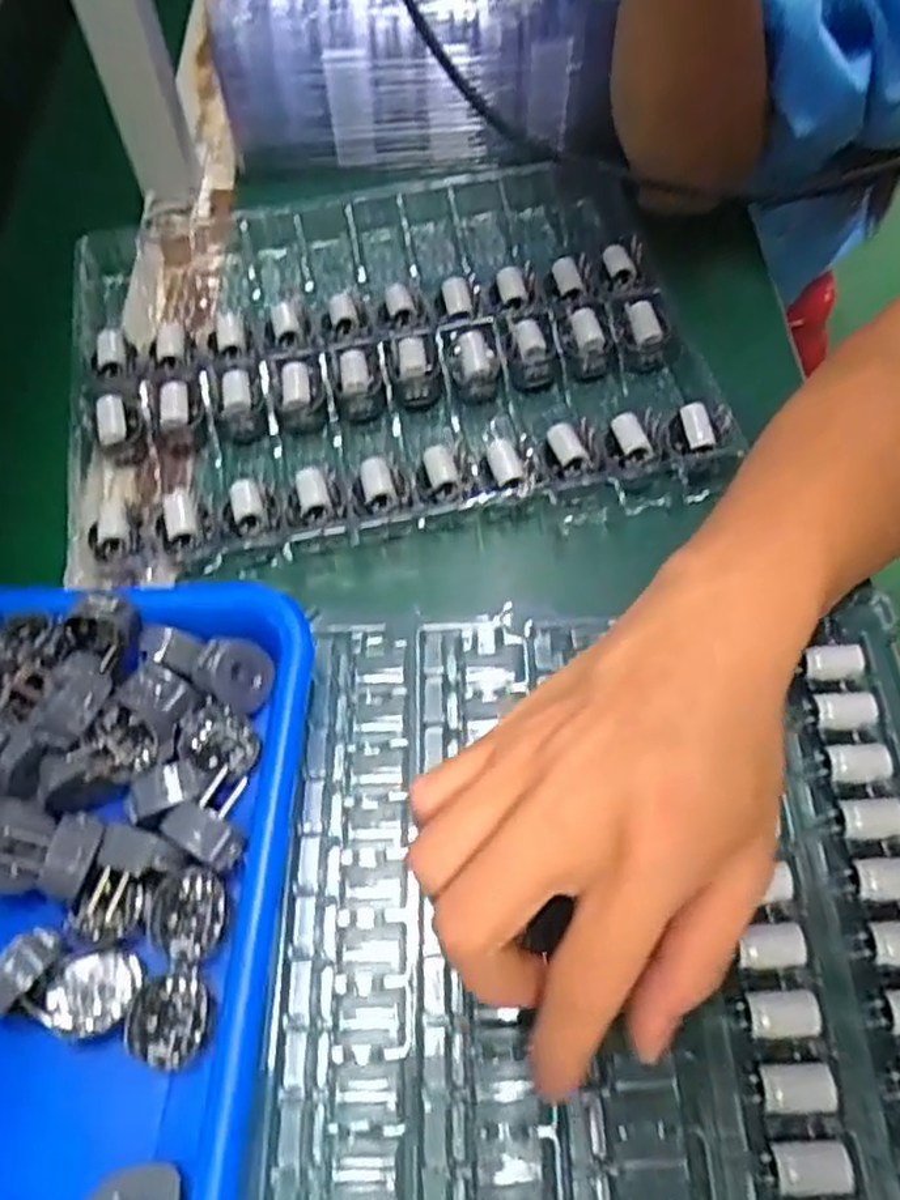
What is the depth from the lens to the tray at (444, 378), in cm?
41.8
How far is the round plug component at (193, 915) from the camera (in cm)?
27.6
